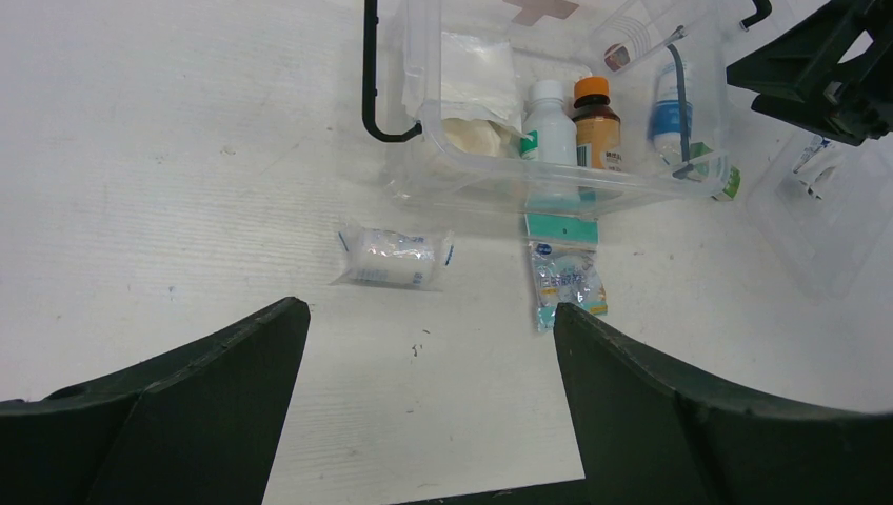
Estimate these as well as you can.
What translation, in cm, carries the fingertip point onto the green label? Express it along the camera axes: x right, y up, z backward.
Answer:
(7.2, 10.8, -20.9)
What translation, in cm, carries the fingertip point onto the brown bottle? Express it along the camera axes: x right, y up, z backward.
Answer:
(12.9, 12.9, -21.9)
